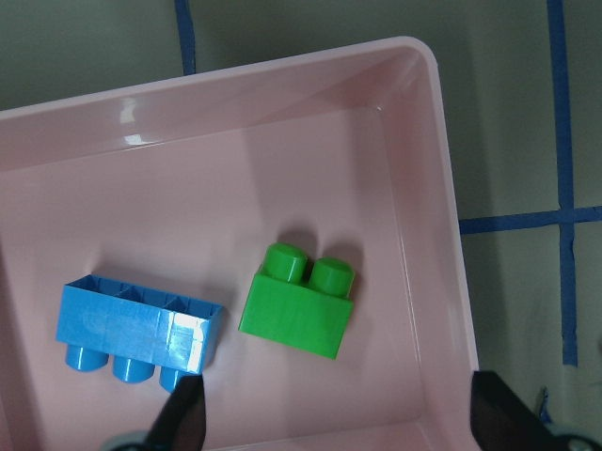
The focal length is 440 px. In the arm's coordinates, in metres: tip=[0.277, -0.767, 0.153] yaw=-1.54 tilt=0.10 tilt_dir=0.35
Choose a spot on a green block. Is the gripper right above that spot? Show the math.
Green block: at (292, 310)
Where the gripper would land: (328, 315)
Offset right in the image ≈ -0.022 m
Offset up in the image ≈ 0.004 m
Image right, in the arm's axes = (cos(yaw), sin(yaw)) = (cos(-1.54), sin(-1.54)) = (0.031, -1.000)
Image up, in the arm's axes = (-sin(yaw), cos(yaw)) = (1.000, 0.031)
Move = offset right × image right + offset up × image up = -0.022 × (0.031, -1.000) + 0.004 × (1.000, 0.031) = (0.003, 0.022) m
Goal = tip + move = (0.277, -0.767) + (0.003, 0.022) = (0.280, -0.745) m
Distance to move = √(0.003² + 0.022²) = 0.022 m
Lined up (within 0.02 m)? 0.022 ≥ 0.02, so no
